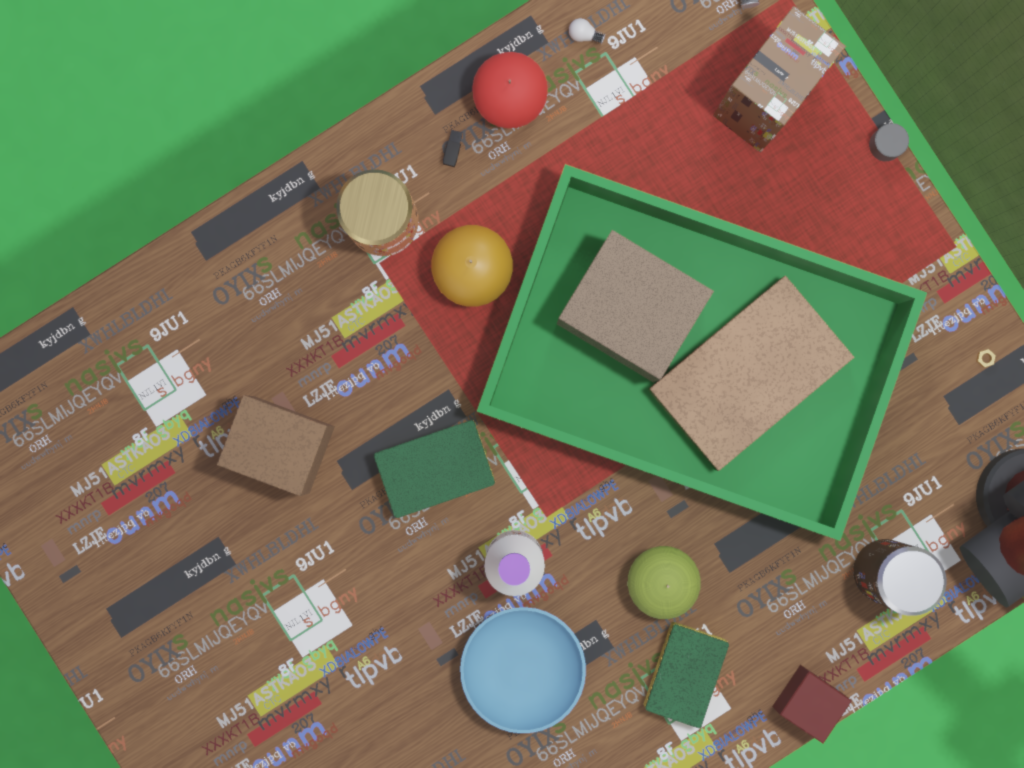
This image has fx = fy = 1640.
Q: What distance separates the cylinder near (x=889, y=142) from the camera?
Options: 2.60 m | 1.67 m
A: 1.67 m
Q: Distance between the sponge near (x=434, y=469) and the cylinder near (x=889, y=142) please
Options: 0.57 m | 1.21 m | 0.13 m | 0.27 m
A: 0.57 m
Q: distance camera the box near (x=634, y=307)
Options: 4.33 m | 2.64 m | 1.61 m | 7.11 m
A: 1.61 m
